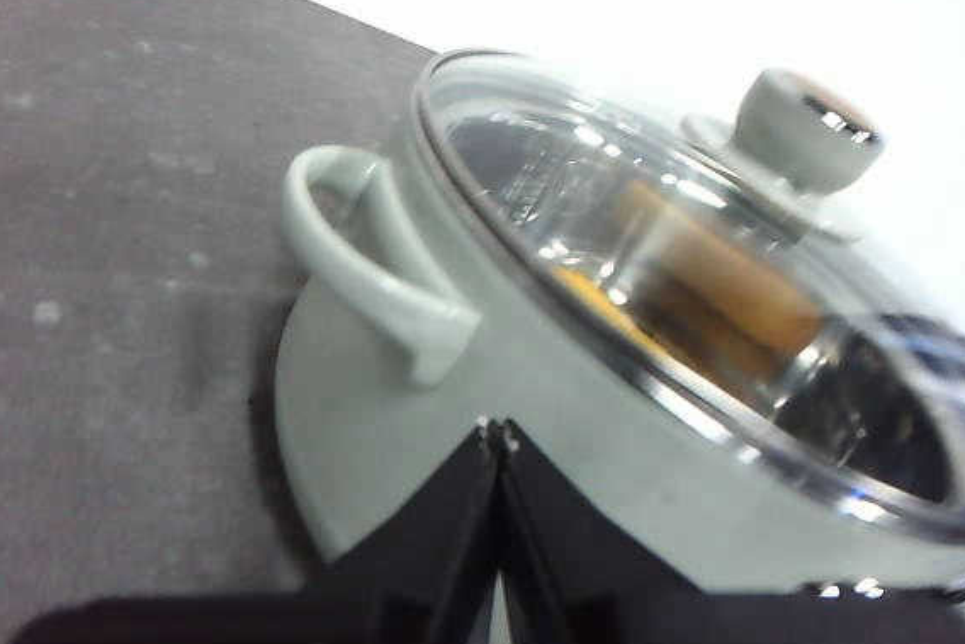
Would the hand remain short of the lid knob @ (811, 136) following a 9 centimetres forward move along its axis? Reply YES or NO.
YES.

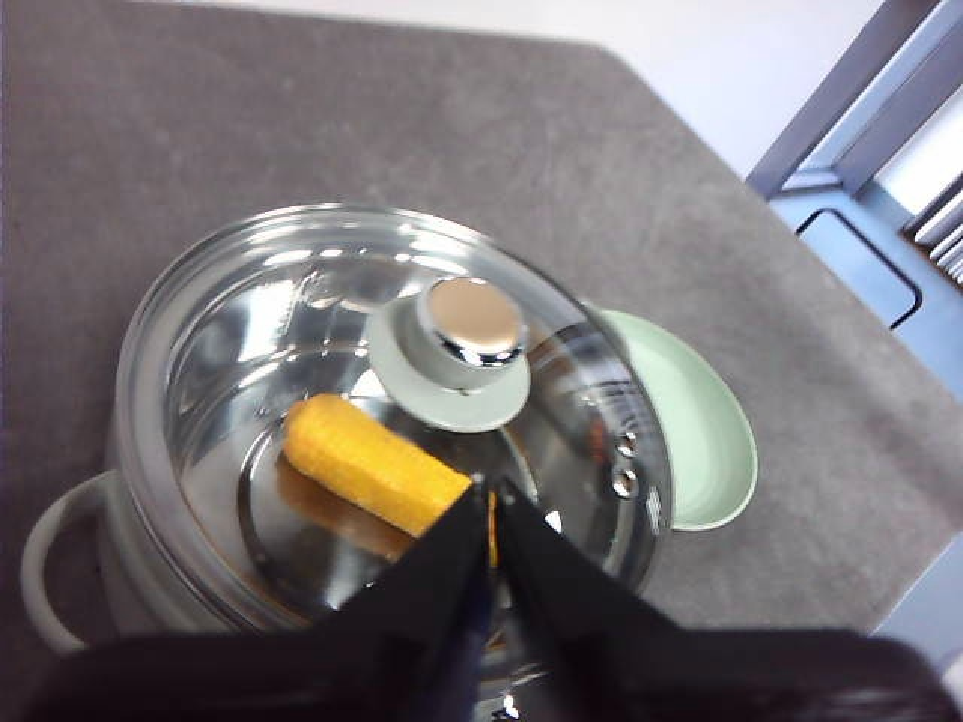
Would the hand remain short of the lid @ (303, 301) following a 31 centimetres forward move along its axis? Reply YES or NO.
NO.

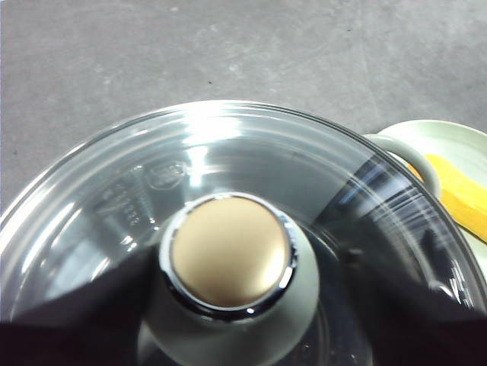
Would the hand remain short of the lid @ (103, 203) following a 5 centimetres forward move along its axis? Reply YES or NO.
YES.

